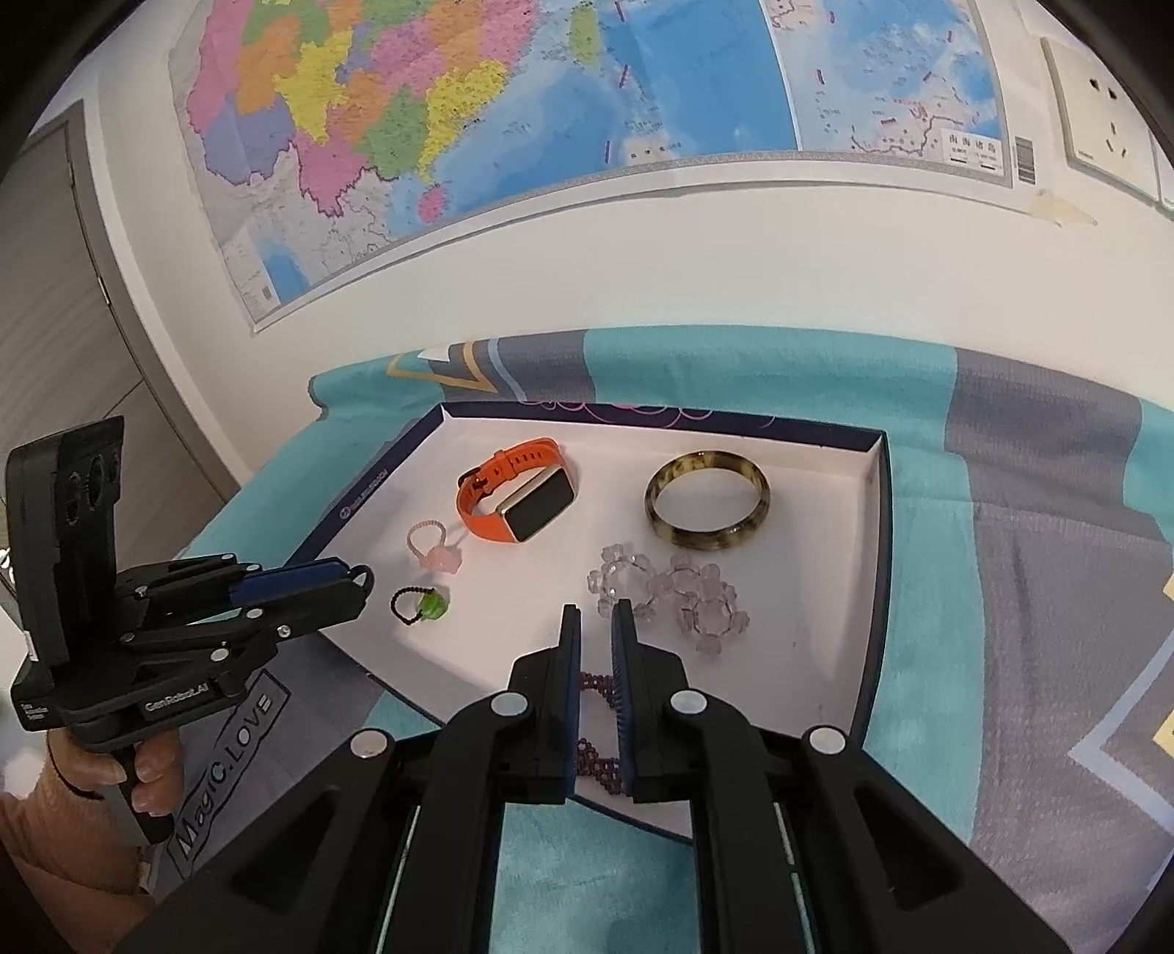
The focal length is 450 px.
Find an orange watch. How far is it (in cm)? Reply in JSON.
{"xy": [548, 492], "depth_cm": 22.9}
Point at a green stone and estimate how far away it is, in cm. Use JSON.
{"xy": [434, 604], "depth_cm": 20.7}
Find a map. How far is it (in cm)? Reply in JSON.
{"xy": [389, 164], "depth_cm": 27.0}
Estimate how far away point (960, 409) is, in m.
0.202
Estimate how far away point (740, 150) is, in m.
0.186
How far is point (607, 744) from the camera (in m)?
0.145
